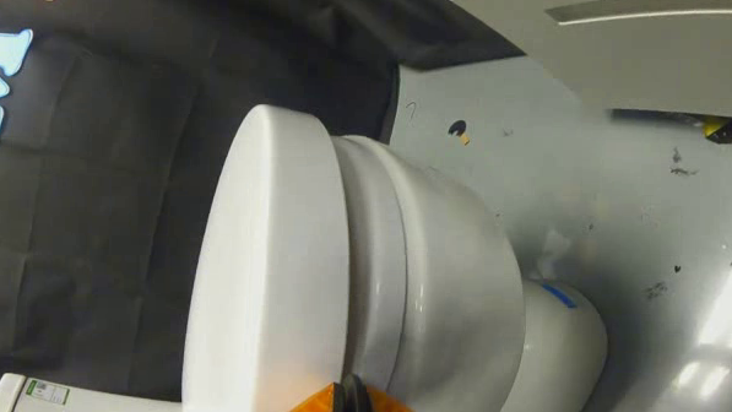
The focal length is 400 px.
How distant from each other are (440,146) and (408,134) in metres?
0.153

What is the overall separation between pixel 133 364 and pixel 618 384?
1.082 meters

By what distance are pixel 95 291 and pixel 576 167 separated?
3.596ft

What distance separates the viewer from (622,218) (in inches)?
17.35

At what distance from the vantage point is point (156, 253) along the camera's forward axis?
0.900 meters

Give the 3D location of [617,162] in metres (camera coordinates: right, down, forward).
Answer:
(0.341, -0.071, 0.468)

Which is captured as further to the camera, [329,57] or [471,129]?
[329,57]

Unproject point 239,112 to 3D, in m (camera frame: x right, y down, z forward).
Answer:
(-0.319, -0.276, 0.961)

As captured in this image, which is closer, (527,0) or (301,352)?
(301,352)

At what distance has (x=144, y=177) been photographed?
0.886 m

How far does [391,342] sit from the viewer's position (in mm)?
146

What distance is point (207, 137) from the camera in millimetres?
936

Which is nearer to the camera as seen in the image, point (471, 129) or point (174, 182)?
point (471, 129)

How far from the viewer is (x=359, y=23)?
3.208 feet

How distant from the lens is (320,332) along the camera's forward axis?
5.26 inches

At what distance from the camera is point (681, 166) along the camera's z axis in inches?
14.98

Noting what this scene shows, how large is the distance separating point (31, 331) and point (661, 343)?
1.341m

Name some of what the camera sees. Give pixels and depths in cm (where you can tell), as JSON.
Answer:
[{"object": "shiny grey floor", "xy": [704, 255], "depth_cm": 32.8}, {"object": "white toilet", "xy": [422, 280]}]
